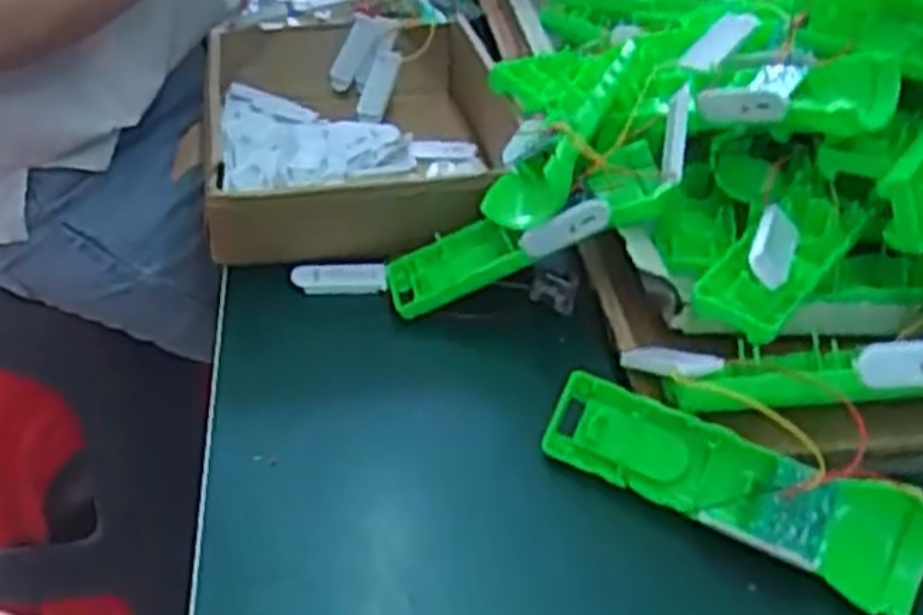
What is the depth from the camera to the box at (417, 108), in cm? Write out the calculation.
Edges: (204, 127), (517, 127)
Physical span across the view ≈ 21.8 cm
Apparent span = 517 - 204 = 313 px
Focal length ≈ 1010 px
Distance from the camera = focal length × physical span / apparent span = 1010 × 21.8 / 313 = 70.3 cm
